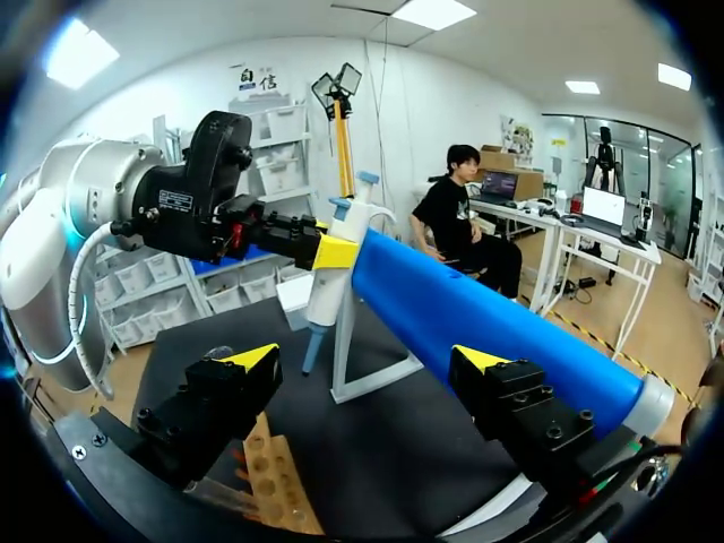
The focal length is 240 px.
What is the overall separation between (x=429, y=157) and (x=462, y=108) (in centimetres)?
104.0

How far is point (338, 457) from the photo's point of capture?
0.245 m

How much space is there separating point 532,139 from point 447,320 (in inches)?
211.07

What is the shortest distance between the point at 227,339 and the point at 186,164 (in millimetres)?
498

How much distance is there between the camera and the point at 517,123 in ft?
10.405

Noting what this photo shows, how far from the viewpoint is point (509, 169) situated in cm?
298.7

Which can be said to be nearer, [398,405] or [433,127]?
[398,405]

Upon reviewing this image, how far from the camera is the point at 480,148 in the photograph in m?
2.973

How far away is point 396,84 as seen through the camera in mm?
2164

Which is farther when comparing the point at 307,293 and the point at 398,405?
the point at 307,293

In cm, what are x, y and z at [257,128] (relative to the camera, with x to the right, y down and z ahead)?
(-80.6, -100.0, 142.1)

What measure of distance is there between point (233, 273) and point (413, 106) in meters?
2.634

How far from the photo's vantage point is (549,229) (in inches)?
46.62

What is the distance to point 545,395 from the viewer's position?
0.052 metres

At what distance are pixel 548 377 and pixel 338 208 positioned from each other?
0.604ft

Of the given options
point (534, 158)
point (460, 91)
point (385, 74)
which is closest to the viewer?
point (385, 74)

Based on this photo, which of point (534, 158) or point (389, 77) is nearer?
point (389, 77)

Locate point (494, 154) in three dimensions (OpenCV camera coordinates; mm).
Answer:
(1777, -1522, 2718)

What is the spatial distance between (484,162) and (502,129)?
123.8 cm

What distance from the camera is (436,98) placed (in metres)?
2.421

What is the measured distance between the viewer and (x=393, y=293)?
18.8 cm

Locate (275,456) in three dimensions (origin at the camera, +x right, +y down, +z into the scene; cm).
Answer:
(-12.4, 26.2, 22.8)

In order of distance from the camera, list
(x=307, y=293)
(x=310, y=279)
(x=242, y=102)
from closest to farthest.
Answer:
(x=307, y=293)
(x=310, y=279)
(x=242, y=102)
